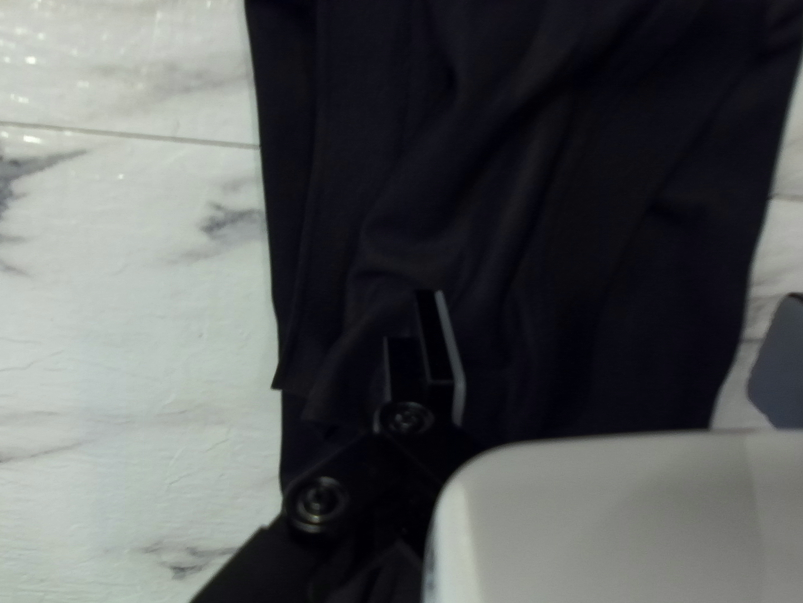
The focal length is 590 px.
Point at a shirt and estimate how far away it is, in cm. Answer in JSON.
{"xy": [552, 201], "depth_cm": 19.0}
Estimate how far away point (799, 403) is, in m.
0.135
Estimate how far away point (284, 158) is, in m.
0.202
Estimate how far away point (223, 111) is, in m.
0.199
